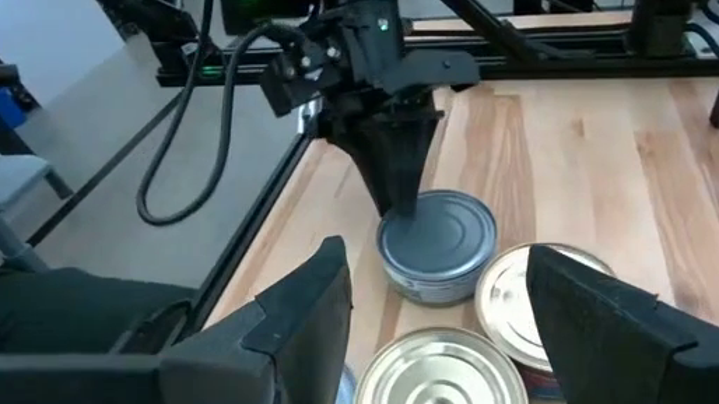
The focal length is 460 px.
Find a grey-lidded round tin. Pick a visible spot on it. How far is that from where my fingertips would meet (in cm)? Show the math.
Where the fingertips would meet: pixel (444, 263), depth ~ 10.9 cm
Grey-lidded round tin: pixel (435, 245), depth ~ 31.1 cm
Ahead = object depth - fingertip depth = 31.1 - 10.9 = 20.2 cm
Right of the fingertips ~ 1.4 cm
Down from the fingertips ~ 2.2 cm
Straight-line distance = sqrt(ahead**2 + right**2 + down**2) = sqrt(20.2**2 + 1.4**2 + 2.2**2) = 20.4 cm
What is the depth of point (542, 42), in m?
0.53
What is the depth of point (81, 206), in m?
1.83
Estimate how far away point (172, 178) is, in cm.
187.4
